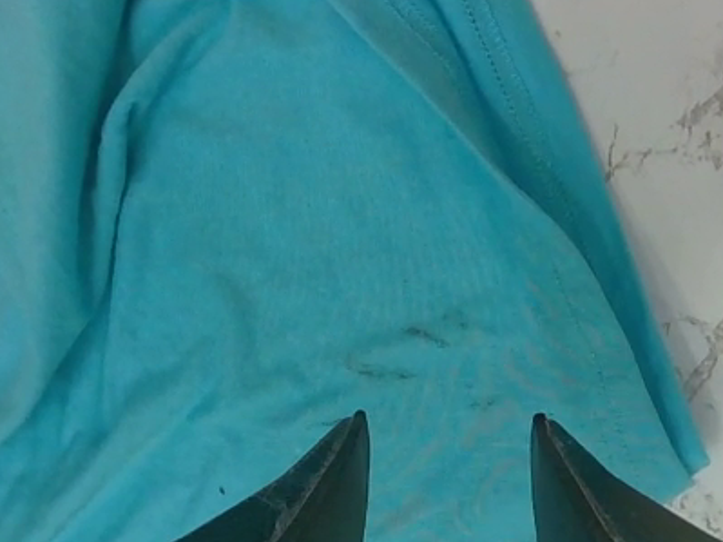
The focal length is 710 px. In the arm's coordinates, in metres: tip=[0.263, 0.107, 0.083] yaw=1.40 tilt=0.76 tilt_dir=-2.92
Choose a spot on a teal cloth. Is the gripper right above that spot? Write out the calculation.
Teal cloth: pixel (249, 180)
Where the gripper would land: (528, 367)
Error right in the picture ≈ -0.093 m
Error up in the picture ≈ 0.057 m
Picture right, in the arm's axes = (cos(yaw), sin(yaw)) = (cos(1.40), sin(1.40)) = (0.170, 0.985)
Picture up, in the arm's axes = (-sin(yaw), cos(yaw)) = (-0.985, 0.170)
Move = error right · picture right + error up · picture up = -0.093 · (0.170, 0.985) + 0.057 · (-0.985, 0.170) = (-0.072, -0.082) m
Target = tip + move = (0.263, 0.107) + (-0.072, -0.082) = (0.191, 0.025) m
Distance to move = √((-0.072)² + (-0.082)²) = 0.109 m
Lined up (within 0.02 m)? 0.109 ≥ 0.02, so no
